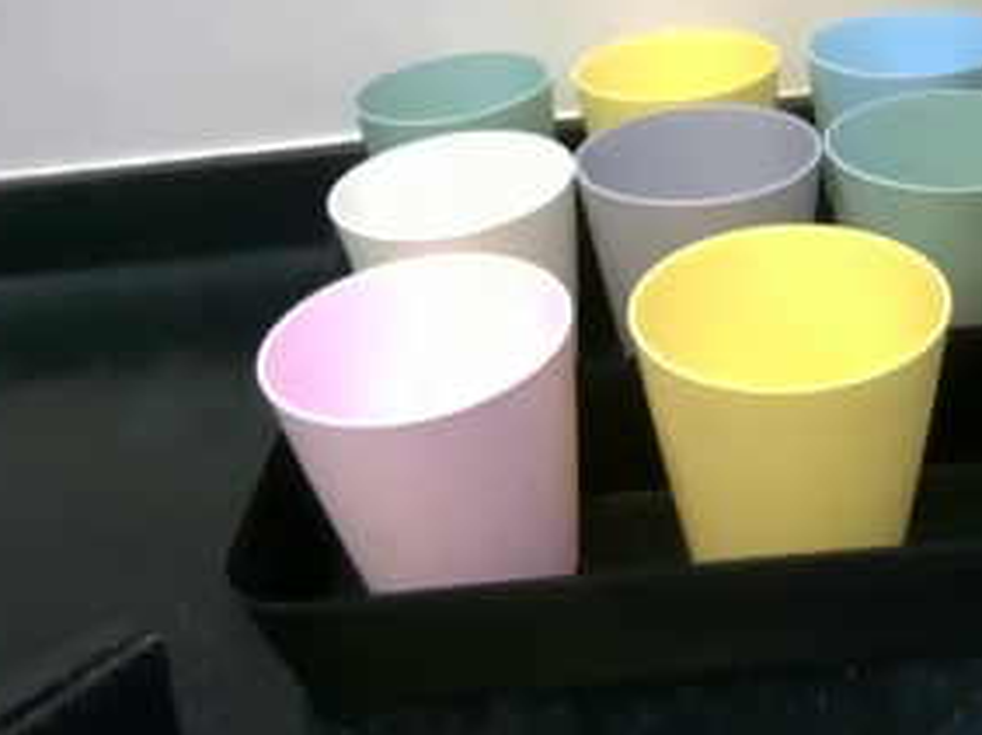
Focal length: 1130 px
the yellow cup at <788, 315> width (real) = 8 centimeters.
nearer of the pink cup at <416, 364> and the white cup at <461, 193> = The pink cup.
